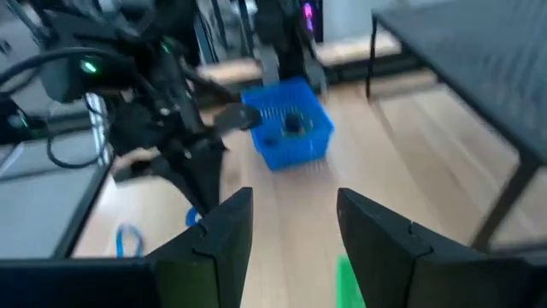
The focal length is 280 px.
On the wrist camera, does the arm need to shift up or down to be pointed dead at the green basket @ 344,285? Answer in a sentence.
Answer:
Move down in the image.
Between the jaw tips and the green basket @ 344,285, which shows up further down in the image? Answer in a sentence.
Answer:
The green basket @ 344,285 is further down in the image.
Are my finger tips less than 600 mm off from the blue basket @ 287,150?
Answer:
yes
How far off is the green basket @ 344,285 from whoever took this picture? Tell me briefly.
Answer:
Somewhere near 247 mm.
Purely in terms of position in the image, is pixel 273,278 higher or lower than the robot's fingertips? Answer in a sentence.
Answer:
In the image, pixel 273,278 appears lower than the robot's fingertips.
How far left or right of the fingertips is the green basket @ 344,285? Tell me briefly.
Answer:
Maybe 54 mm to the right.
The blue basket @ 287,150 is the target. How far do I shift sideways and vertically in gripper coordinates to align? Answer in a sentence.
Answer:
Go 10 mm to the right and 80 mm down.
